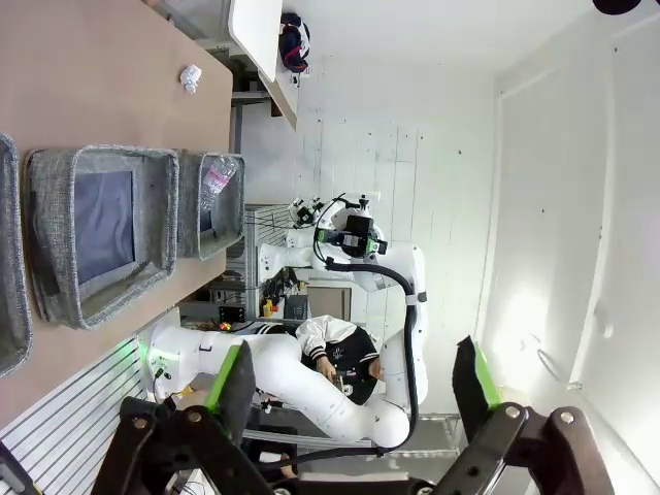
**Question:** Tell me: the surface at (654, 295) or the surface at (480, 35), which is nearer the camera? Reply in plain English.
**Answer:** I'd say the surface at (654, 295).

**Question:** Range to the surface at (431, 340)? Answer in m. Roughly is fine. Reply in plain English.
**Answer:** Depth: 3.6 metres.

**Question:** For this image, determine the depth of the surface at (30, 112). Answer in m. Roughly is fine. Reply in plain English.
**Answer:** Roughly 0.3 metres from the viewpoint.

**Question:** Which object has the greater depth, the surface at (94, 242) or the surface at (611, 393)? Reply in plain English.
**Answer:** The surface at (611, 393) is more distant.

**Question:** At what distance from the camera does the surface at (597, 62) appear? Answer in m. Roughly is fine. Reply in plain English.
**Answer:** Roughly 1.6 metres from the viewpoint.

**Question:** Distance from the surface at (611, 393) to the surface at (30, 112)? Answer in m. Roughly is fine. Reply in plain English.
**Answer:** It's about 2.4 metres.

